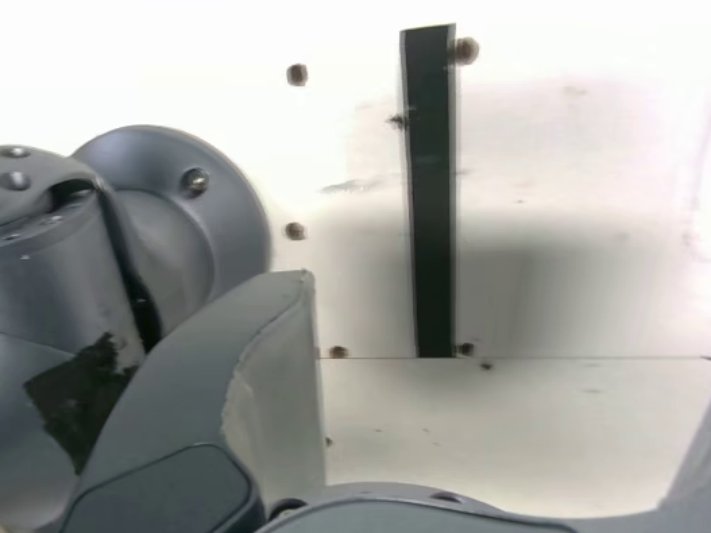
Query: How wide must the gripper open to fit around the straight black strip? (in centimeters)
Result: 1.9 cm.
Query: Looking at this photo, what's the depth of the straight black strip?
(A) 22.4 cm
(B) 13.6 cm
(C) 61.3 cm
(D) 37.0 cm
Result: A
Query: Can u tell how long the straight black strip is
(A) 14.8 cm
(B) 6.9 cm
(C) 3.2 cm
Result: A
